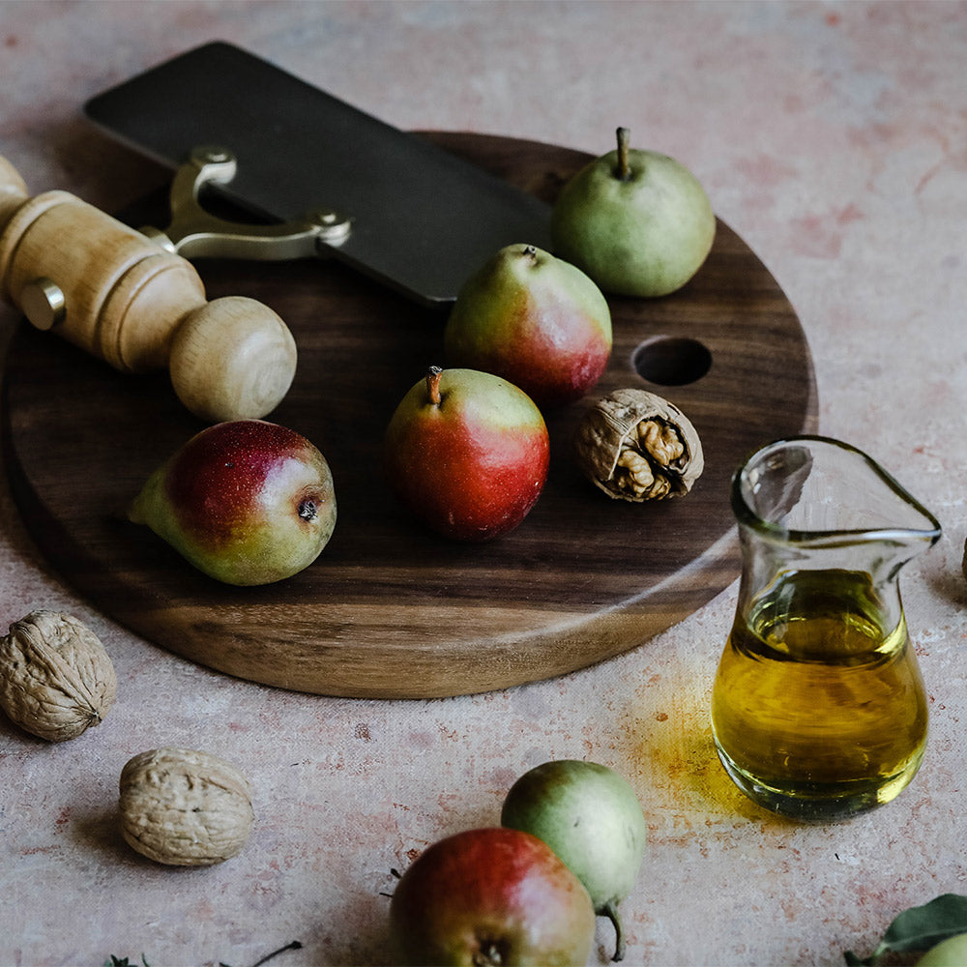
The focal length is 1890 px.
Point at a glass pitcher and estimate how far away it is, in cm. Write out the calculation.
Position in the image: (822, 633)
Edges: (819, 819), (825, 439)
Span in pixels = √((825 − 819)² + (819 − 439)²) = 380 px
Physical span ≈ 10.8 cm
Distance from the camera = focal length × physical span / span in pixels = 1890 × 10.8 / 380 = 53.7 cm
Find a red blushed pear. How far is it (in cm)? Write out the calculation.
Position in the image: (242, 503)
Edges: (133, 501), (335, 505)
Span in pixels = √((335 − 133)² + (505 − 501)²) = 202 px
Physical span ≈ 6.3 cm
Distance from the camera = focal length × physical span / span in pixels = 1890 × 6.3 / 202 = 58.9 cm
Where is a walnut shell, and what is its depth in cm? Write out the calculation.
Position in the image: (184, 806)
Edges: (120, 787), (250, 827)
Span in pixels = √((250 − 120)² + (827 − 787)²) = 136 px
Physical span ≈ 3.9 cm
Distance from the camera = focal length × physical span / span in pixels = 1890 × 3.9 / 136 = 54.2 cm
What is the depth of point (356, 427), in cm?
65.9
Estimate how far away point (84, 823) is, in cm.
55.7
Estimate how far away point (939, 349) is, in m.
0.728
